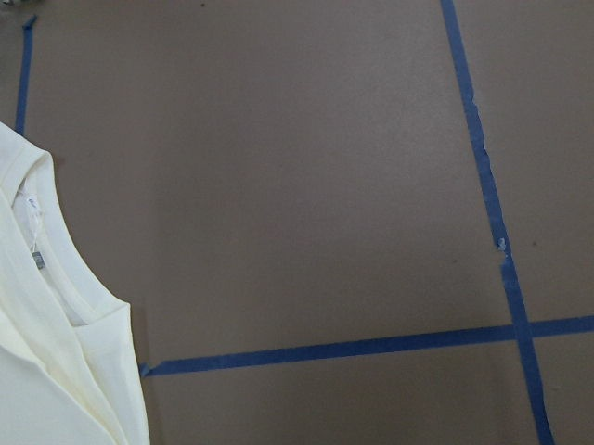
Query: Please report the distance between the lens and the surface at column 92, row 399.
Result: around 32.1 centimeters
Query: Going by depth from the camera, is the surface at column 186, row 89 the nearer one relative to the surface at column 419, row 166? (yes/no)
Result: no
Query: Less than 28 centimeters between the lens and the surface at column 57, row 139? (yes/no)
Result: no
Query: What's the distance to the surface at column 53, row 110 from the camera position?
Result: around 40.3 centimeters
Query: How far into the scene is the surface at column 119, row 310, counting from the camera?
Result: around 33.8 centimeters
Query: I need to know: is the surface at column 126, row 184 over 26 centimeters from the camera? (yes/no)
Result: yes
